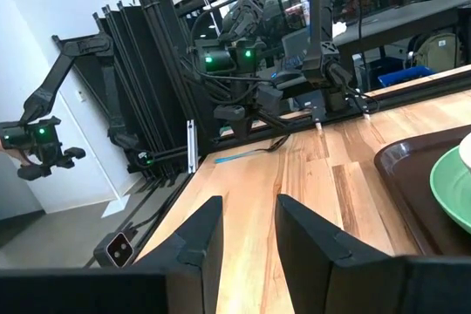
In which lateral direction, left or right, does the green plate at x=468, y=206 sit relative to the gripper?
right
I'm the arm. In my wrist camera, how far is the green plate above or below where I'm pointing in cm?
down: 9.3 centimeters
distance camera the green plate
Answer in cm.
28.9 centimeters
In which direction and by how much should the end effector translate sideways to align with the tray at x=406, y=160 in cm?
right: 27.6 centimeters
how far forward along the tool axis is the tray at x=406, y=160 relative to the finger tips
Answer in cm.
30.7 centimeters
